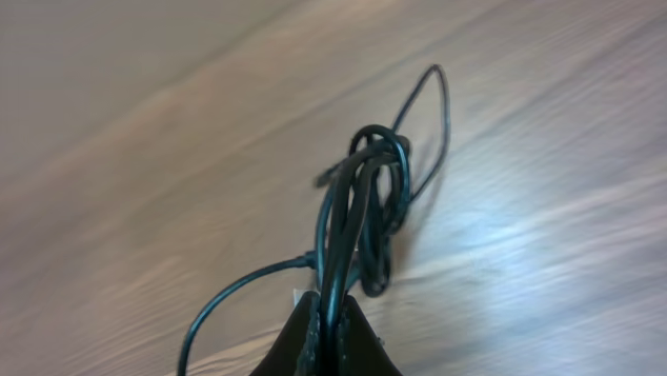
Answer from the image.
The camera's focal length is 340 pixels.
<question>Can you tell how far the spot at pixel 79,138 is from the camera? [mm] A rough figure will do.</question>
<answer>528</answer>
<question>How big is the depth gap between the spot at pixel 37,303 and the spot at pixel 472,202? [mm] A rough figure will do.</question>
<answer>150</answer>
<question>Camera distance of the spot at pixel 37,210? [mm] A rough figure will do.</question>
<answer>521</answer>
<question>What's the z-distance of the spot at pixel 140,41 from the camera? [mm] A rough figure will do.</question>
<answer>433</answer>
